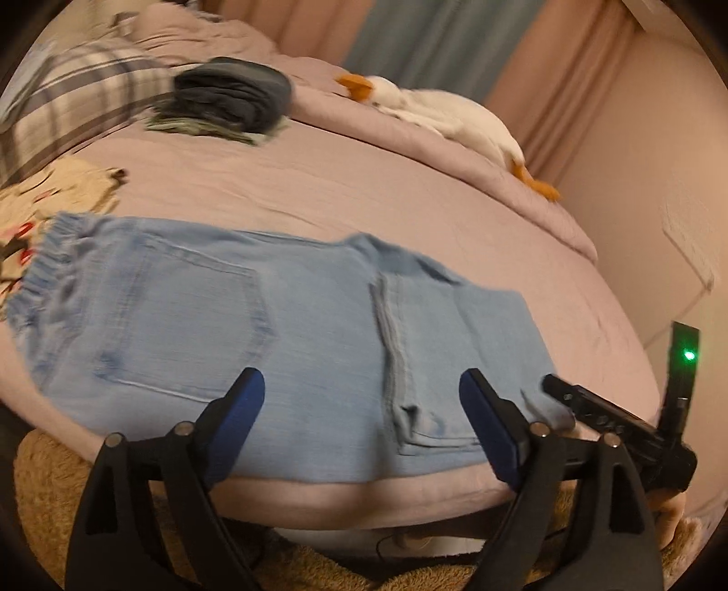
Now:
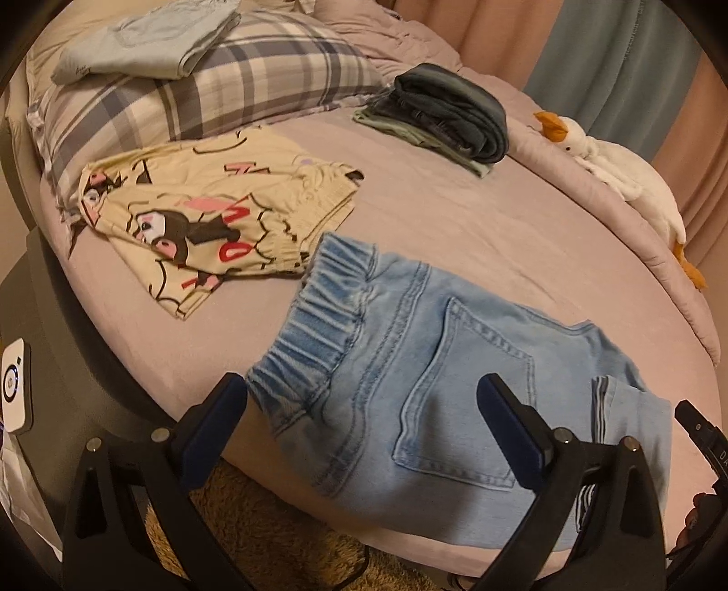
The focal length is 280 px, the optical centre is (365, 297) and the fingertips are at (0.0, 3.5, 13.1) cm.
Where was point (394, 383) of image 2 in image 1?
[94, 309]
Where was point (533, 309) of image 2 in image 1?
[270, 233]
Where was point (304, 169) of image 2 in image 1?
[75, 181]
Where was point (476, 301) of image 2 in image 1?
[178, 232]
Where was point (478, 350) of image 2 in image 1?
[181, 272]
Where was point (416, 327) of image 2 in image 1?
[112, 261]
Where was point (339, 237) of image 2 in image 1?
[64, 213]
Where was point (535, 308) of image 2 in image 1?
[274, 232]
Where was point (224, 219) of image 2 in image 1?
[18, 234]
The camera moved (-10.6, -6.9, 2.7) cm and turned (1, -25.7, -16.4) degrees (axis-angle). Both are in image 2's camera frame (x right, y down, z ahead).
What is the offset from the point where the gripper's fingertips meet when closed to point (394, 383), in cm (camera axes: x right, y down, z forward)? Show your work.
In image 1: (94, 309)
Lens distortion: too large to triangulate
Estimated depth ≈ 13.2 cm
Right of the camera = (x − centre x) × depth ÷ focal length = (394 − 365) × 13.2 ÷ 280 = 1.4 cm
Down from the camera = (y − centre y) × depth ÷ focal length = (383 − 297) × 13.2 ÷ 280 = 4.1 cm
Offset = (right, down, depth) − fingertips = (1.4, 4.1, 13.2) − (0.0, 3.5, 13.1) = (1.4, 0.6, 0.1) cm
Is that point where the fingertips would close? yes
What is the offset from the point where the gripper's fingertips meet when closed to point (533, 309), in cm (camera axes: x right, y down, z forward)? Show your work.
In image 1: (270, 233)
Lens distortion: too large to triangulate
Estimated depth ≈ 21.4 cm
Right of the camera ≈ 14.8 cm
Down from the camera ≈ 1.1 cm
Offset = (right, down, depth) − fingertips = (14.8, 1.1, 21.4) − (0.0, 3.5, 13.1) = (14.8, -2.4, 8.3) cm
Is that point where the fingertips would close? no
